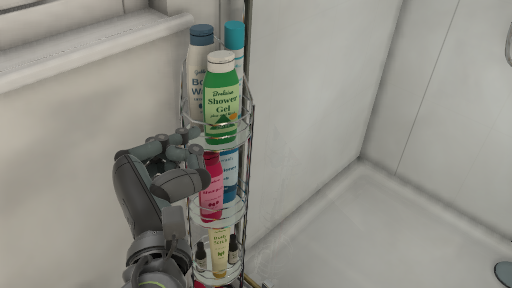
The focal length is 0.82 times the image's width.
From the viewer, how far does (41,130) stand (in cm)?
66.4

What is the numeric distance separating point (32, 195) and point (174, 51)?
35.3 cm

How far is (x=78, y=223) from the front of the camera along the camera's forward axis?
32.21 inches

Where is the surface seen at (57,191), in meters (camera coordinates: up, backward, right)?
(-0.084, -0.744, -0.351)

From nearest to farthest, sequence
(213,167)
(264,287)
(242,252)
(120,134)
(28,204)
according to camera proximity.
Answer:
(28,204), (120,134), (213,167), (242,252), (264,287)

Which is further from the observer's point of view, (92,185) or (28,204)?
(92,185)

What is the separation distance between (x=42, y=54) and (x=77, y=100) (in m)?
0.10

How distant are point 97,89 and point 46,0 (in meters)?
0.15

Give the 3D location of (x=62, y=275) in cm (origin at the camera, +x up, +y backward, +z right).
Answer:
(-26.7, -85.4, -39.2)

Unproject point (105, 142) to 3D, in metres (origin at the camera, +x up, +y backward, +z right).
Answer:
(0.003, -0.772, -0.276)

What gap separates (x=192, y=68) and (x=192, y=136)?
9.25 inches

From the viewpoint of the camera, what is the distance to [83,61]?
24.97 inches

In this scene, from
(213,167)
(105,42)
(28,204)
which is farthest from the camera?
(213,167)

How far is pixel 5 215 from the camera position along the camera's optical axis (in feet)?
2.26

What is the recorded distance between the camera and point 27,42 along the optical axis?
63.6cm

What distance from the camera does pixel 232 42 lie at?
2.402 ft

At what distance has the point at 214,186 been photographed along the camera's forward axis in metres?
0.89

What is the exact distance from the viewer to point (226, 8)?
0.83 metres

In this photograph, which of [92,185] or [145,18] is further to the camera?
[92,185]

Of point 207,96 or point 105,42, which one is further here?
point 207,96

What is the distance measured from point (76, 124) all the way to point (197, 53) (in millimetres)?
236

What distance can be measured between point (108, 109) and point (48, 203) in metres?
0.20

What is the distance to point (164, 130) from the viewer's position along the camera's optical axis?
87.5 cm
